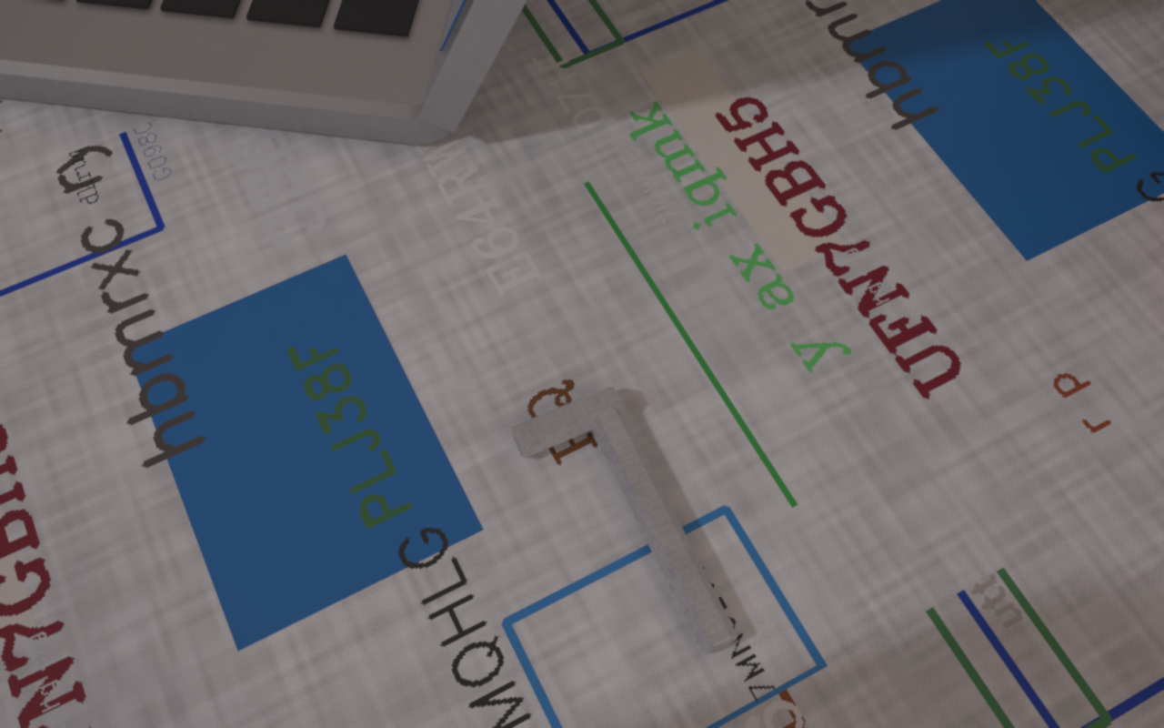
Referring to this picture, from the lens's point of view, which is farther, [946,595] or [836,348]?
[836,348]

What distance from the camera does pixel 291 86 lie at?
221 millimetres

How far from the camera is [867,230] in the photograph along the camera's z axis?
21.8 cm

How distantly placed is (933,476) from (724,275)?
0.180ft

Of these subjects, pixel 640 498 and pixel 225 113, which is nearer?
pixel 640 498

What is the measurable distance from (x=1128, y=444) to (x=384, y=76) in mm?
160

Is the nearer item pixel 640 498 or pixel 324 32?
pixel 640 498

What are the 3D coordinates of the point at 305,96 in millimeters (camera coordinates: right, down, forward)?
(-56, -54, 221)

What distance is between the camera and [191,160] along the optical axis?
228 mm

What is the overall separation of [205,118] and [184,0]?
26 mm

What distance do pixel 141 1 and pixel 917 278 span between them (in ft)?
0.564

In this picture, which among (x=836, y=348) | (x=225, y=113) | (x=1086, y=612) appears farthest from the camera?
(x=225, y=113)

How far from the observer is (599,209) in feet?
0.725

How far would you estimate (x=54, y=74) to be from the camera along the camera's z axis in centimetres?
22.5

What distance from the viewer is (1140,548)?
187 millimetres

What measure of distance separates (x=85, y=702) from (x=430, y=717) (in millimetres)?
57

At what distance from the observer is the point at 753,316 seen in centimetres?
20.9

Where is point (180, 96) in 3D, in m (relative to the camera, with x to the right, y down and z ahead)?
(-0.083, -0.055, 0.225)

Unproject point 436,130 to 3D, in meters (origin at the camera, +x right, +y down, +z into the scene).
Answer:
(-0.030, -0.048, 0.224)

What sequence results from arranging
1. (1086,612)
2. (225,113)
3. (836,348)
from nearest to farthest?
(1086,612)
(836,348)
(225,113)

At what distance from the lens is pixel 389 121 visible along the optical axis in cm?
22.1

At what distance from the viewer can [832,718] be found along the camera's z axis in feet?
0.574
